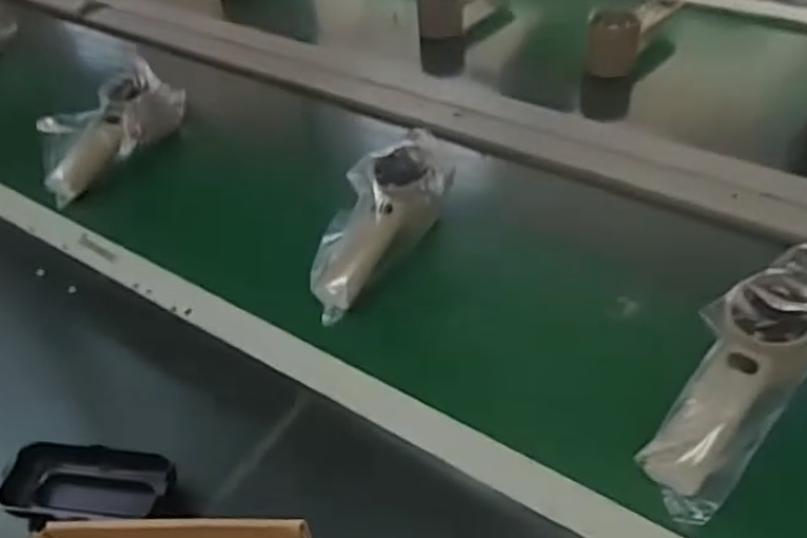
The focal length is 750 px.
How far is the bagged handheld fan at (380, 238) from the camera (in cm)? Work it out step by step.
Endpoints: (310, 291), (443, 160)
Real size ~ 15.4 cm
Apparent size = sqrt((443 - 310)**2 + (291 - 160)**2) = 187 px
Depth = focal length * real size / apparent size = 750 * 15.4 / 187 = 61.8 cm
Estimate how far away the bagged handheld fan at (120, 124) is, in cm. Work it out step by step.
Endpoints: (44, 186), (182, 91)
Real size ~ 17.2 cm
Apparent size = sqrt((182 - 44)**2 + (186 - 91)**2) = 168 px
Depth = focal length * real size / apparent size = 750 * 17.2 / 168 = 76.8 cm
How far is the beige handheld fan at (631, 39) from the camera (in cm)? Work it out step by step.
Endpoints: (589, 16), (673, 16)
Real size ~ 9.5 cm
Apparent size = 673 - 589 = 84 px
Depth = focal length * real size / apparent size = 750 * 9.5 / 84 = 84.8 cm
